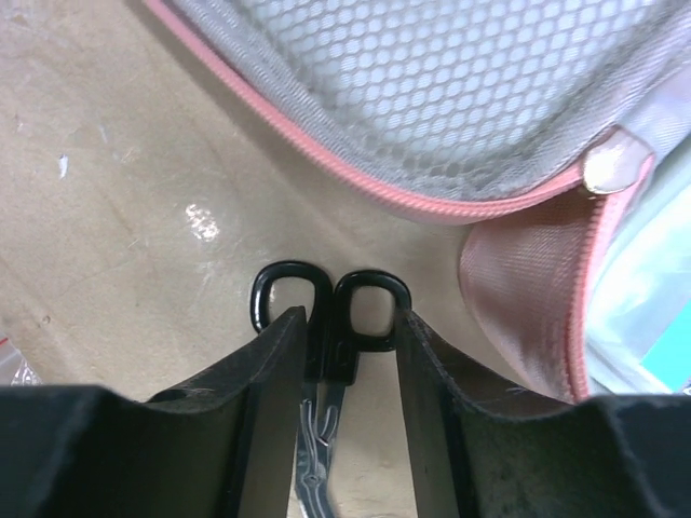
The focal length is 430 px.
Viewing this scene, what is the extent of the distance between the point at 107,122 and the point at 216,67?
8.0 cm

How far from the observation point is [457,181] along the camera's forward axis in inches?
3.65

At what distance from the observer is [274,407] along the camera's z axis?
0.284 feet

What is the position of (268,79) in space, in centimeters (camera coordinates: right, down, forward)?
(-2.0, -4.3, 9.7)

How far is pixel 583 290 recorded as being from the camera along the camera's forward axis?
86mm

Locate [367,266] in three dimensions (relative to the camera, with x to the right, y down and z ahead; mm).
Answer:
(5, 0, 167)

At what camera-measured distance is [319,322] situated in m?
0.17

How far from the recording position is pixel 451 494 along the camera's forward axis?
6.8 centimetres

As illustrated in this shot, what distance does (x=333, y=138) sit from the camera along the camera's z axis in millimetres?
96

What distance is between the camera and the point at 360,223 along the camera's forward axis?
165 mm

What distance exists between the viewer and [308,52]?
9.8 centimetres

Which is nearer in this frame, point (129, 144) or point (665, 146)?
point (665, 146)

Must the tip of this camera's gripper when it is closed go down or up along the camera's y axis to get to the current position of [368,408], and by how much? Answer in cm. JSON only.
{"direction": "down", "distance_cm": 4.2}

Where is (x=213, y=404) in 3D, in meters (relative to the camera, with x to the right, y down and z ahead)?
(-0.022, 0.022, 0.066)

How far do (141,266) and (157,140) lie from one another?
0.157 feet

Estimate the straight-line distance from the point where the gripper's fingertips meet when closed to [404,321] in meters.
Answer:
0.03

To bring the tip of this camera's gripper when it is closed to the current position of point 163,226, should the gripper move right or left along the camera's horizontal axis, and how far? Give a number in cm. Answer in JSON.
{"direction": "left", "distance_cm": 7.2}

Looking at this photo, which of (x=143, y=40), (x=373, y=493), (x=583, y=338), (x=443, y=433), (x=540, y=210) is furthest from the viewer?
(x=373, y=493)

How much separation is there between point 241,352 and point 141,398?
0.328 ft

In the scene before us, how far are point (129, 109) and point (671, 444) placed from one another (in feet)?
0.58

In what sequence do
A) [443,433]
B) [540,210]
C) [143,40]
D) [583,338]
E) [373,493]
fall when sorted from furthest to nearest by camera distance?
1. [373,493]
2. [143,40]
3. [540,210]
4. [583,338]
5. [443,433]

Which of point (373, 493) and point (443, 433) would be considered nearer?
point (443, 433)

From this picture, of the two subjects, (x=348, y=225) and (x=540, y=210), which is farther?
(x=348, y=225)

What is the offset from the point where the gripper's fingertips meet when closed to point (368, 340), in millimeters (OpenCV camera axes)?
(7, 12, 22)

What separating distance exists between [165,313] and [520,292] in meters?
0.13

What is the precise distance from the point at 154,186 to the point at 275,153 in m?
0.05

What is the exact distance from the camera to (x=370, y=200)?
0.309ft
